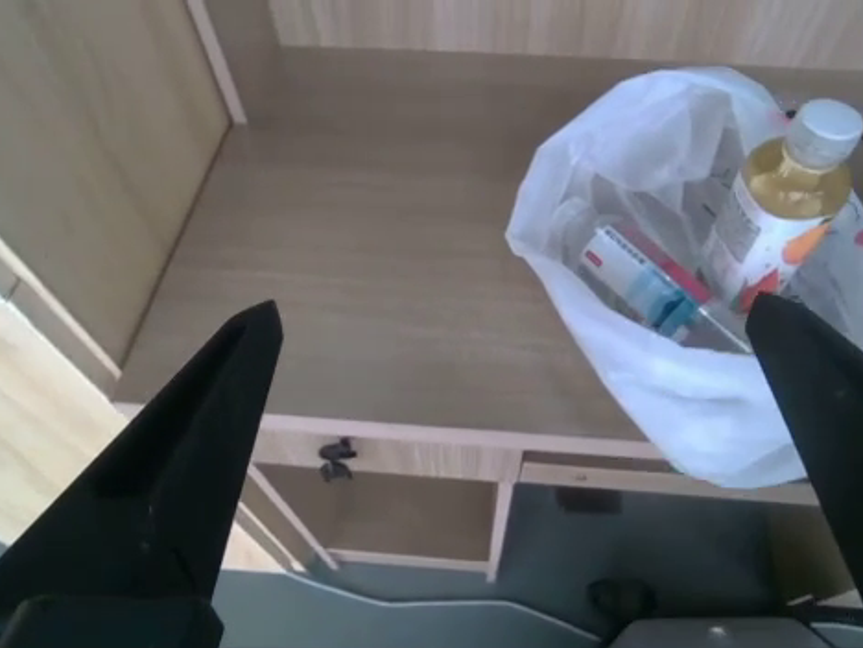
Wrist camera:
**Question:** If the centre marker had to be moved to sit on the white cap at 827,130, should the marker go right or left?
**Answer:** right

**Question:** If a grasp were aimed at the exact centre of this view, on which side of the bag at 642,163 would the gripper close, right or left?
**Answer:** left

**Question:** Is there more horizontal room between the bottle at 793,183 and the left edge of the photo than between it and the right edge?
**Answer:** yes

